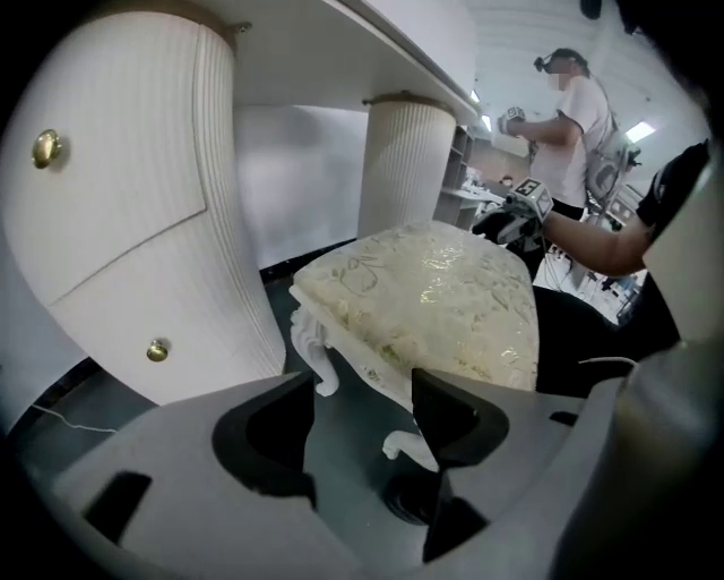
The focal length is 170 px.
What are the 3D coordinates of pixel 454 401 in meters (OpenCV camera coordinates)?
(0.036, 0.044, 0.055)

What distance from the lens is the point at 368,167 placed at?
51.8 centimetres

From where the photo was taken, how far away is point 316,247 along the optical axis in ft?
3.01

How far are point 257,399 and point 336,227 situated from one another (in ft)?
3.17

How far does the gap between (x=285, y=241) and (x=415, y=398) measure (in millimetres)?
839

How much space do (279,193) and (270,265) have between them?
351 millimetres

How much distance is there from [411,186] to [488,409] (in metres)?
0.56

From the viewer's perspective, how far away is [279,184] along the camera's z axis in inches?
22.58

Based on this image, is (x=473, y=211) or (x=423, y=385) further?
(x=473, y=211)

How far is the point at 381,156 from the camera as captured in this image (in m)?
0.45

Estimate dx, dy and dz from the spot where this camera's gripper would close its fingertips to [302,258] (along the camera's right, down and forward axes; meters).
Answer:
(-0.338, -0.228, 0.788)

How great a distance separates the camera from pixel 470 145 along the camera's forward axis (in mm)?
1265

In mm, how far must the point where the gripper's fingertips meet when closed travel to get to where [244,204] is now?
721

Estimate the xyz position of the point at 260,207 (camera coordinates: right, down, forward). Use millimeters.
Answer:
(-401, -325, 575)

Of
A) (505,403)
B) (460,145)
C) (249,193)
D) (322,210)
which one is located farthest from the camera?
(460,145)

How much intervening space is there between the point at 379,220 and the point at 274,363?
568 millimetres

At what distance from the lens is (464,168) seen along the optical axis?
1.44 metres

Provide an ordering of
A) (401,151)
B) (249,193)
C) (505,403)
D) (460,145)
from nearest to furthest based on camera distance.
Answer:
(505,403) < (401,151) < (249,193) < (460,145)

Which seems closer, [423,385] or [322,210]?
[423,385]

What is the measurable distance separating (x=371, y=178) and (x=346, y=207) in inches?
15.32

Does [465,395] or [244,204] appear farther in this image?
[244,204]

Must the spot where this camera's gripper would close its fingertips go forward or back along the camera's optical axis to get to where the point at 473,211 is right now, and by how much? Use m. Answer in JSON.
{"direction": "forward", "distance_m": 1.312}

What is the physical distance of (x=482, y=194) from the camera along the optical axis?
9.285ft

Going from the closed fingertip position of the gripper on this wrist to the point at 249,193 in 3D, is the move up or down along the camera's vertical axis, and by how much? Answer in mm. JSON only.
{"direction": "up", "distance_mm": 413}

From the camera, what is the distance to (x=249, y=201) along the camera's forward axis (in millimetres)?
529

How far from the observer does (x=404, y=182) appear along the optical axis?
45.7 centimetres

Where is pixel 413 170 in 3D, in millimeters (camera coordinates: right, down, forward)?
(149, -356, 435)
